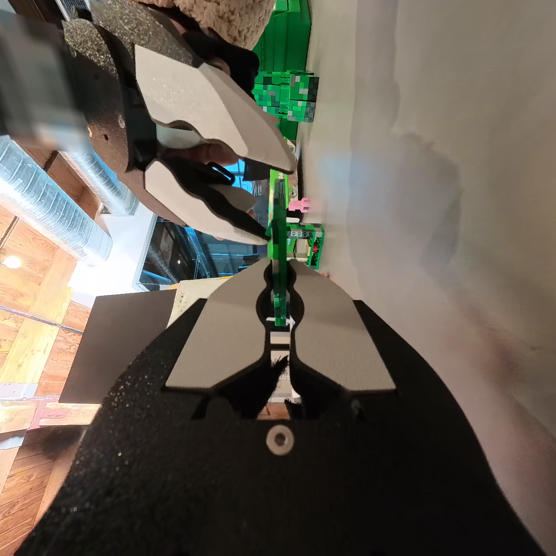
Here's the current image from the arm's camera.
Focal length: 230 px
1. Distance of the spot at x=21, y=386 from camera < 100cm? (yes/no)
No
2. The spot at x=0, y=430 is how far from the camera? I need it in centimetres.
185.3
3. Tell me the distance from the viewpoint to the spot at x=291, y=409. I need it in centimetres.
42.5
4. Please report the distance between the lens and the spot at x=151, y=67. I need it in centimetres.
10.7
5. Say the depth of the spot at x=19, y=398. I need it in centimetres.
221.5
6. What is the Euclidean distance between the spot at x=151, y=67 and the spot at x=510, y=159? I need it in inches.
6.0
